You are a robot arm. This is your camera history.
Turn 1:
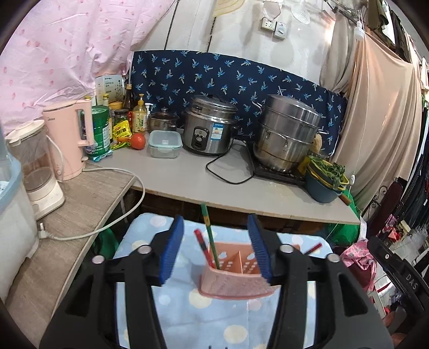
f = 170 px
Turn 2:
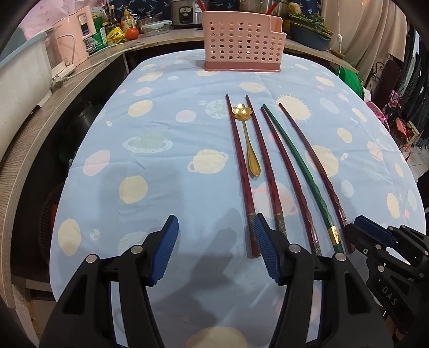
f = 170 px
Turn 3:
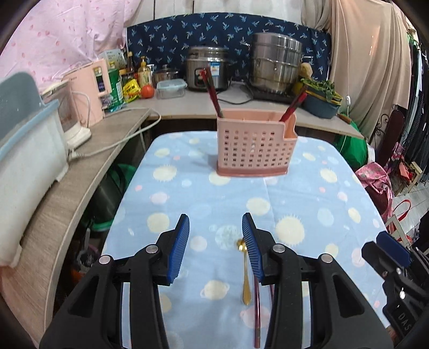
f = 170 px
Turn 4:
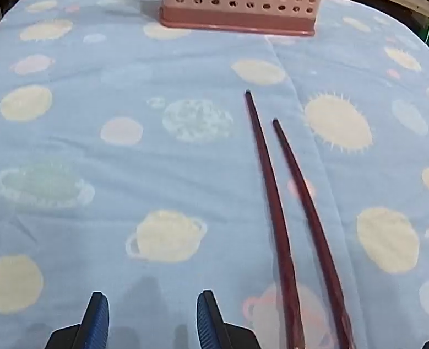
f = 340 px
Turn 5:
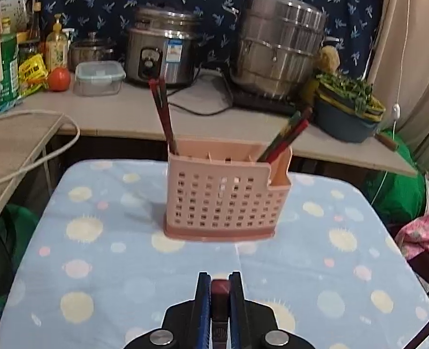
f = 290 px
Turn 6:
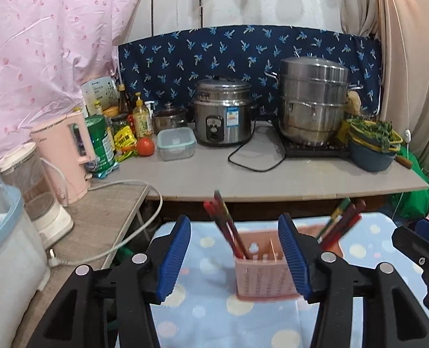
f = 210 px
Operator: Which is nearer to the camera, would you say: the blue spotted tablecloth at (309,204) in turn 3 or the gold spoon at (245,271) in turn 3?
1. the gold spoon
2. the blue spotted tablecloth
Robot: 1
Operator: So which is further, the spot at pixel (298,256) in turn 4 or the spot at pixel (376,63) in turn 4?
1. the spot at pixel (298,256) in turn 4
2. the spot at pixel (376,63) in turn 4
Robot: 2
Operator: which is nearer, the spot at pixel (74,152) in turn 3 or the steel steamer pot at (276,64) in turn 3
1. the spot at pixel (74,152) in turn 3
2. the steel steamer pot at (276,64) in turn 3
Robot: 1
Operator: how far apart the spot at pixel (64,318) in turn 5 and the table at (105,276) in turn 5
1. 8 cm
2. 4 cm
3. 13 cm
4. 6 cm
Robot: 1
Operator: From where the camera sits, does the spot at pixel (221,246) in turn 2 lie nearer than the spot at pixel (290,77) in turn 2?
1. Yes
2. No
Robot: 1
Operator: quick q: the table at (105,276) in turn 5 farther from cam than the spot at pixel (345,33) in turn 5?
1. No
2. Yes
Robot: 1
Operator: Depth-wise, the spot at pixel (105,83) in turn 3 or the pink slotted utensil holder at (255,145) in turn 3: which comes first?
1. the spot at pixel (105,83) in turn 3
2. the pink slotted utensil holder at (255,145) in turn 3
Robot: 2
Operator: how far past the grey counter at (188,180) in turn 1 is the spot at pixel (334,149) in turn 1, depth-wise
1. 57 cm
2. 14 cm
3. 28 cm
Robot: 3
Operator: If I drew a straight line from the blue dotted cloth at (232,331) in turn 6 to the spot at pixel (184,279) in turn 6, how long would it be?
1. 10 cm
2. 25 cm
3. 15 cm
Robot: 3
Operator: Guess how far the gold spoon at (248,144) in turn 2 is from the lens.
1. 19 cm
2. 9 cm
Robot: 1
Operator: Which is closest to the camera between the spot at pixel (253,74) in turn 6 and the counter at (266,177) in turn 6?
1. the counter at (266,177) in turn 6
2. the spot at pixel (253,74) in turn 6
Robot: 1
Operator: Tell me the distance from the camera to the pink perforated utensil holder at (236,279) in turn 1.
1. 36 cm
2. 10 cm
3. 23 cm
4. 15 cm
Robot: 3
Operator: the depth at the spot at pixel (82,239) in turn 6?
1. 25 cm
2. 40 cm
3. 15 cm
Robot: 2
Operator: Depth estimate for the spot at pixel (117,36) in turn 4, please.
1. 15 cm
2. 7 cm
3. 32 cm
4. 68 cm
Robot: 3
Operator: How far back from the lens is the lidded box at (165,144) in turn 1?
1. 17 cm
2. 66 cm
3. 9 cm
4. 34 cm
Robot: 2
